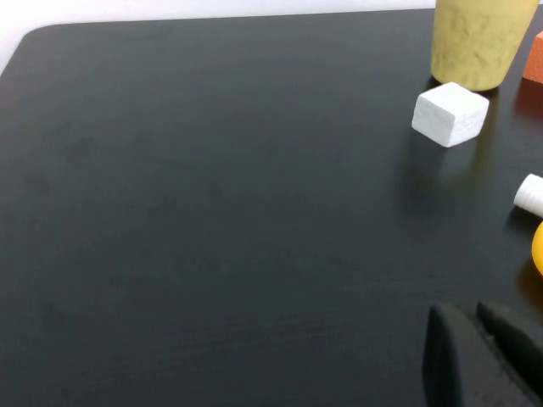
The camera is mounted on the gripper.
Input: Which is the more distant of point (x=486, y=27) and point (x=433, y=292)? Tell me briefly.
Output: Point (x=486, y=27) is further.
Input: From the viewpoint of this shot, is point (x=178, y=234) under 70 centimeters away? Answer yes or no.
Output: Yes.
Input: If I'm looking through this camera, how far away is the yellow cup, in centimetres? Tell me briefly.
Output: The depth is 41.3 centimeters.
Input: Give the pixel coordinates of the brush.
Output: This photo doesn't show any brush.
